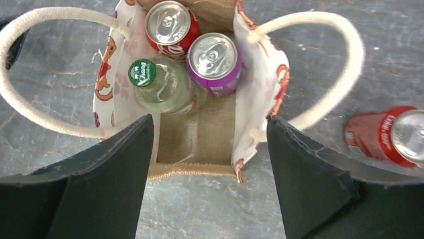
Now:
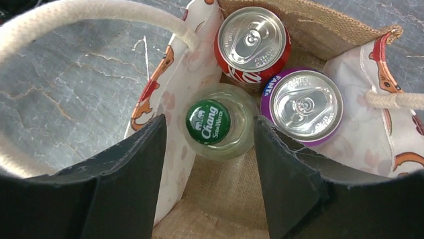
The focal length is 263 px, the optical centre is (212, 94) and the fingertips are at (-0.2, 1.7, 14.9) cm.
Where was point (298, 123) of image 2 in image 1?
[211, 69]
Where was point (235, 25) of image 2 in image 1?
[155, 17]
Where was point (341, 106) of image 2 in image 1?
[235, 49]
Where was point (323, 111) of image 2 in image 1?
[224, 56]
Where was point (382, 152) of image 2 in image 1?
[271, 73]
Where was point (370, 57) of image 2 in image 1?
[238, 12]
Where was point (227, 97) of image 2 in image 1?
[157, 61]
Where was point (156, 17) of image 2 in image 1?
[93, 15]
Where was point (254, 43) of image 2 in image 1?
[170, 25]
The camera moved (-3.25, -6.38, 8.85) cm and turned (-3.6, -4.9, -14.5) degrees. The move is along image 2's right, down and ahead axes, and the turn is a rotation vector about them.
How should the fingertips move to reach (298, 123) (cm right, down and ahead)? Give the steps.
Same point in image 1: (211, 69)
Lens distortion: small
Without the rotation = (211, 69) rotated by (3.6, 4.9, 14.5) degrees = (242, 56)
Parallax in y = 56 - 123 = -67 px
Pixels from centre = 56 - 94 = -38 px
Depth = (focal length * move down - pixels from centre * move ahead) / parallax = (263 * (-6.38) - (-38) * 8.85) / (-67) = (-1677.94 - (-336.3)) / (-67) = -1341.64 / (-67) = 20.0 cm
Right of the camera = (x - centre x) * depth / focal length = (298 - 212) * 20.0 / 263 = 6.5 cm
Down from the camera = (y - centre y) * depth / focal length = (123 - 94) * 20.0 / 263 = 2.2 cm
From the fingertips = (right, down, depth) - fingertips = (6.5, 2.2, 20.0) - (-0.2, 1.7, 14.9) = (6.7, 0.5, 5.1) cm
Between the fingers? no
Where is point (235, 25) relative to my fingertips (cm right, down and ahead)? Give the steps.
Same point in image 1: (155, 17)
Lens distortion: small
Without the rotation = (155, 17) rotated by (3.6, 4.9, 14.5) degrees = (200, -9)
Parallax in x = 200 - 235 = -35 px
Pixels from centre = 200 - 212 = -12 px
Depth = (focal length * move right - pixels from centre * move ahead) / parallax = (263 * (-3.25) - (-12) * 8.85) / (-35) = (-854.75 - (-106.2)) / (-35) = -748.55 / (-35) = 21.4 cm
Right of the camera = (x - centre x) * depth / focal length = (235 - 212) * 21.4 / 263 = 1.9 cm
Down from the camera = (y - centre y) * depth / focal length = (25 - 94) * 21.4 / 263 = -5.6 cm
From the fingertips = (right, down, depth) - fingertips = (1.9, -5.6, 21.4) - (-0.2, 1.7, 14.9) = (2.1, -7.3, 6.5) cm
Between the fingers? no
